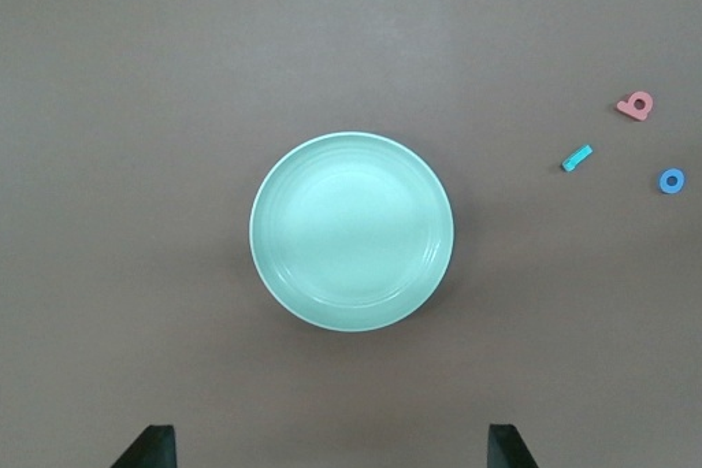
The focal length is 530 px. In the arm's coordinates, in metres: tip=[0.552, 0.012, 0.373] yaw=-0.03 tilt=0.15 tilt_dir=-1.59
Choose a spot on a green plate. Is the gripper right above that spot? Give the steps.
Green plate: at (352, 225)
Where the gripper would land: (355, 212)
Offset right in the picture ~ -0.004 m
Offset up in the picture ~ -0.013 m
Picture right, in the arm's axes = (cos(yaw), sin(yaw)) = (cos(-0.03), sin(-0.03)) = (1.000, -0.030)
Picture up, in the arm's axes = (-sin(yaw), cos(yaw)) = (0.030, 1.000)
Move = offset right * picture right + offset up * picture up = -0.004 * (1.000, -0.030) + (-0.013) * (0.030, 1.000) = (-0.004, -0.013) m
New position = tip + move = (0.552, 0.012) + (-0.004, -0.013) = (0.548, -0.001) m
Distance to move = sqrt((-0.004)**2 + (-0.013)**2) = 0.014 m
Lined up (within 0.02 m)? 0.014 < 0.02, so yes
